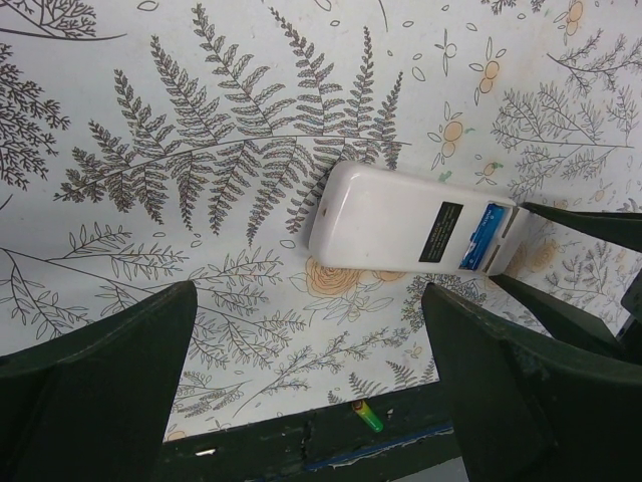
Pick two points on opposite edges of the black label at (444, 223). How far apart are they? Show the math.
Real size ≈ 3.5 cm
Endpoints: (429, 261), (453, 203)
Apparent size = √((453 − 429)² + (261 − 203)²) = 63 px
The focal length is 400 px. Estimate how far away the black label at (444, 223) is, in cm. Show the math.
Distance = focal length × real size ÷ apparent size = 400 × 3.5 ÷ 63 = 22.2 cm
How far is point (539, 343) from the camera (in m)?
0.088
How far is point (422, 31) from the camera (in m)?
0.182
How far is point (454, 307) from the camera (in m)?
0.118
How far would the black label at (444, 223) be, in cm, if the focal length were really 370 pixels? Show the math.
Distance = focal length × real size ÷ apparent size = 370 × 3.5 ÷ 63 = 20.6 cm
